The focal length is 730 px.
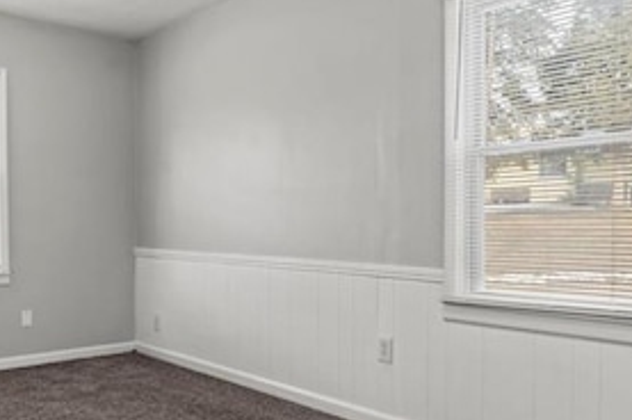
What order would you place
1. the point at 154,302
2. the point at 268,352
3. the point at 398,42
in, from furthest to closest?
the point at 154,302, the point at 268,352, the point at 398,42

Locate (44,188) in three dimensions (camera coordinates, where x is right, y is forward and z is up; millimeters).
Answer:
(-1980, 5139, 158)

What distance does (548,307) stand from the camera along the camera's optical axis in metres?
3.15

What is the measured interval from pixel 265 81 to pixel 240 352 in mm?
1724

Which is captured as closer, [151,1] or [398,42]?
[398,42]

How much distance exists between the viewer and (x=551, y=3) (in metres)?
3.21

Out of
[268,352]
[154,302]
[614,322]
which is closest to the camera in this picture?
[614,322]

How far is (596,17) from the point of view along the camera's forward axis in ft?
10.0

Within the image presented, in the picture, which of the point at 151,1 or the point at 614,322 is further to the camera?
the point at 151,1

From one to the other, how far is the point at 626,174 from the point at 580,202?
212 millimetres

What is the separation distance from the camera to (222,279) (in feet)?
15.8

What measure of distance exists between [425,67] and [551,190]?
873mm

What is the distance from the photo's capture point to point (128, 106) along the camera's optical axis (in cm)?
566

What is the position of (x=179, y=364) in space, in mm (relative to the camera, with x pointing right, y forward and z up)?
(-987, 5131, -1103)

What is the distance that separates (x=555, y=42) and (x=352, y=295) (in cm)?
160

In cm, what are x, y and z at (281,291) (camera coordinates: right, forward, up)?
(-22, 440, -49)

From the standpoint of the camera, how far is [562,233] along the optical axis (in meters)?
3.17

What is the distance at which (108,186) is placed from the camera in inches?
217

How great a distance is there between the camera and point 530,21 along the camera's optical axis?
3.27 m

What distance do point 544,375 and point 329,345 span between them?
1.26 meters

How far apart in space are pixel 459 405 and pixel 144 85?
347 cm

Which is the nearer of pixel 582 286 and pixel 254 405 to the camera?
pixel 582 286

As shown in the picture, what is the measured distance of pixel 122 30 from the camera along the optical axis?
544cm
